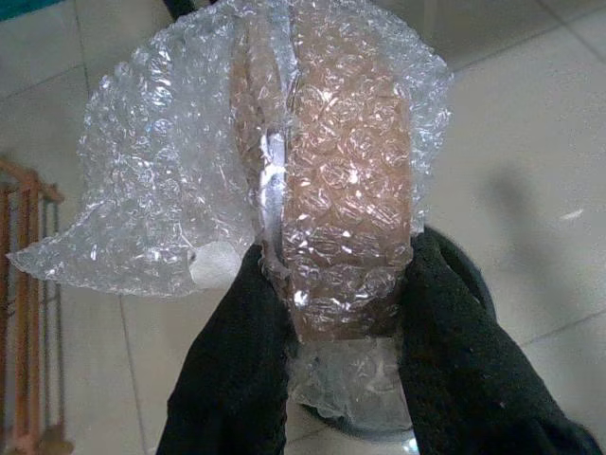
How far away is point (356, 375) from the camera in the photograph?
0.284ft

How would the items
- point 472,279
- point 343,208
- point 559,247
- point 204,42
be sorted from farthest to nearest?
point 559,247 → point 472,279 → point 204,42 → point 343,208

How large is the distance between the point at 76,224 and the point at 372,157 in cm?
11.6

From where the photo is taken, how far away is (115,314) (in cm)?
78.2

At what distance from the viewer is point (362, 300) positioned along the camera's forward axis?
7.4cm

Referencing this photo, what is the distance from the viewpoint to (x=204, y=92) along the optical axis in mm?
115

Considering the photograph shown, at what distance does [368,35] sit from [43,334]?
93.4cm

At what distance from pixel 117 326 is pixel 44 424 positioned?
0.698 ft

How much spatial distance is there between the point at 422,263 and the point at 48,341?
0.923 metres

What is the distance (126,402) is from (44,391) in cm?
17.4

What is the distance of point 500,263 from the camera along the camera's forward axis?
0.678 meters

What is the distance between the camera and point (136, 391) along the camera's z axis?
71.7 cm

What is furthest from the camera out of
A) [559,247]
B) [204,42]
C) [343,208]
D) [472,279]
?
[559,247]

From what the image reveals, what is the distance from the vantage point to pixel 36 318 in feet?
2.433

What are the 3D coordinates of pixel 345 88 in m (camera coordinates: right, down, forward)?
(0.008, -0.028, 0.077)

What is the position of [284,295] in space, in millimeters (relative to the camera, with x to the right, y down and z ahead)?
(-4, 13, 73)

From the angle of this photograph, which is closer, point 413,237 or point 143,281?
point 413,237

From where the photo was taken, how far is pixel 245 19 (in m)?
0.094

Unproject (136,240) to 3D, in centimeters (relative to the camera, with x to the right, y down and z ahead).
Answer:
(-5.7, 0.4, 12.8)

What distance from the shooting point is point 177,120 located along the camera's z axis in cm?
12.5

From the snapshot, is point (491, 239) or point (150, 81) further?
point (491, 239)

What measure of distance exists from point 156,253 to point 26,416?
0.741 metres
